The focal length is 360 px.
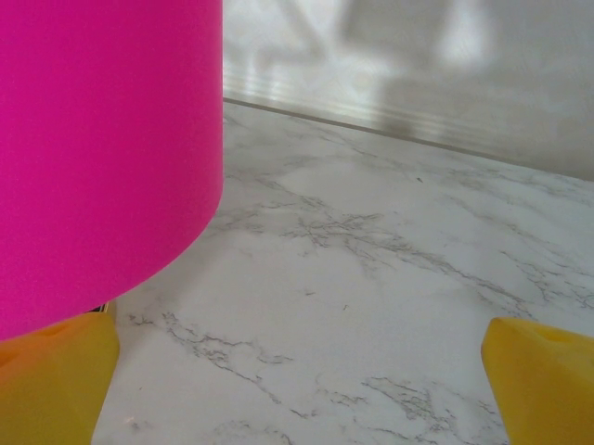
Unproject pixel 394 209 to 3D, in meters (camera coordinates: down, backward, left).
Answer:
(-0.010, -0.334, -0.091)

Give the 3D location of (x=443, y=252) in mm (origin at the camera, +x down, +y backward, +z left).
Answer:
(26, -296, -120)

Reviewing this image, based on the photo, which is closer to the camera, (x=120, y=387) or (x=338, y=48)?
(x=120, y=387)

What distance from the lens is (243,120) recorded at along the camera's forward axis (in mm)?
432

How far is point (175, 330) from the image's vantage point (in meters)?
0.21

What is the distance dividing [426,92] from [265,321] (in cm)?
34.7

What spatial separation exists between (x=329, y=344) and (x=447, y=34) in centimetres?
35.7

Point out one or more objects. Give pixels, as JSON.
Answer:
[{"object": "pink goblet", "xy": [102, 148]}]

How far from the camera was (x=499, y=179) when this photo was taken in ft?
1.34

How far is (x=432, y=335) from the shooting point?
231 mm

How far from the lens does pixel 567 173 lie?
46.2 cm

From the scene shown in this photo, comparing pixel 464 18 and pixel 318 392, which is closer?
pixel 318 392

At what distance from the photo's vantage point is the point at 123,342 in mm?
197

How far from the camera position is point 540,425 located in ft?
0.25

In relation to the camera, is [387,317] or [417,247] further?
[417,247]

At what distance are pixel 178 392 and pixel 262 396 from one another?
0.04 meters

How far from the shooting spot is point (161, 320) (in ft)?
0.69

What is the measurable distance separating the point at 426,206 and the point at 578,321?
14.6 cm
